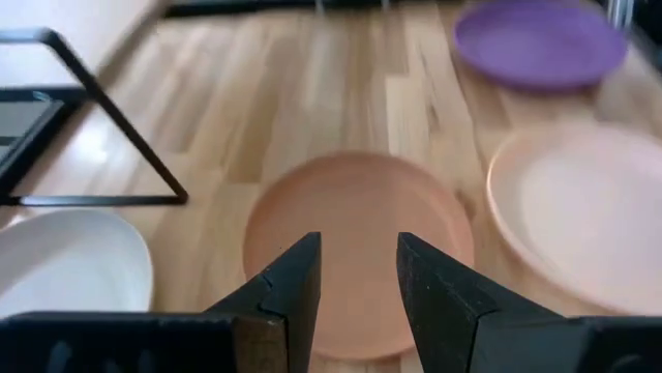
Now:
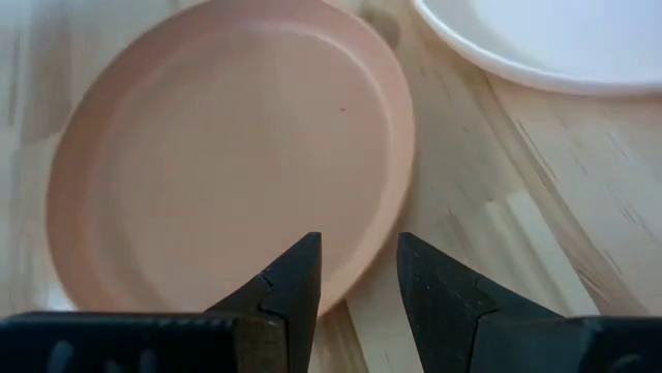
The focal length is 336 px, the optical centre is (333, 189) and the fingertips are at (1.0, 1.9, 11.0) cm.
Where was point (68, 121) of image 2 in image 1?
[266, 189]
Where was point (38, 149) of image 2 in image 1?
[235, 191]
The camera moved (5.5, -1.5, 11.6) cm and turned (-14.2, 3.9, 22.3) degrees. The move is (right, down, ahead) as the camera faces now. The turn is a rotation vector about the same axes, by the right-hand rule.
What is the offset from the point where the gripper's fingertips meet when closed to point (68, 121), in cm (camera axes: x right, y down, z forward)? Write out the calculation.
Same point in image 1: (266, 189)
Lens distortion: small
With the camera's turn undone = (266, 189) rotated by (14.2, -3.9, -22.3) degrees = (229, 137)
Shift in x = 229 - 68 = 161 px
Pixels from centre = 229 - 333 = -104 px
Depth = (focal length · move right - pixels from centre · move ahead) / shift = (336 · 5.5 - (-104) · 11.6) / 161 = (1848 - (-1206.4)) / 161 = 3054.4 / 161 = 19.0 cm
Right of the camera ≈ -15.2 cm
Down from the camera ≈ -3.9 cm
From the fingertips = (right, down, depth) - fingertips = (-15.2, -3.9, 19.0) - (1.0, 1.9, 11.0) = (-16.2, -5.8, 8.0) cm
Would the fingertips close on that exact spot? no
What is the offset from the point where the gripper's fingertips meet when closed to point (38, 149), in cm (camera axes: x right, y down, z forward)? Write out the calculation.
Same point in image 1: (235, 191)
Lens distortion: small
With the camera's turn undone = (235, 191) rotated by (14.2, -3.9, -22.3) degrees = (200, 151)
Shift in x = 200 - 38 = 162 px
Pixels from centre = 200 - 333 = -133 px
Depth = (focal length · move right - pixels from centre · move ahead) / shift = (336 · 5.5 - (-133) · 11.6) / 162 = (1848 - (-1542.8)) / 162 = 3390.8 / 162 = 20.9 cm
Right of the camera ≈ -18.6 cm
Down from the camera ≈ -2.5 cm
From the fingertips = (right, down, depth) - fingertips = (-18.6, -2.5, 20.9) - (1.0, 1.9, 11.0) = (-19.6, -4.4, 9.9) cm
Would the fingertips close on that exact spot? no
